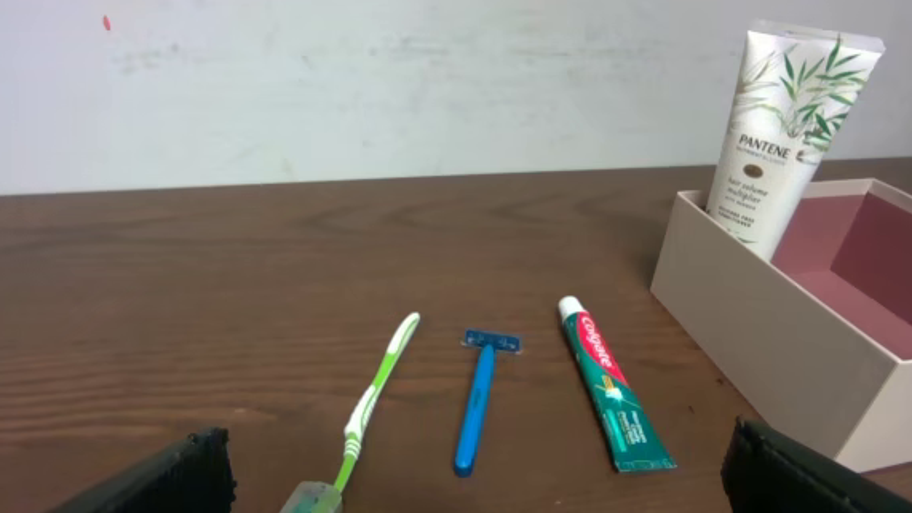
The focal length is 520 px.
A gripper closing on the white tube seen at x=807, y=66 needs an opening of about 6.1 cm.
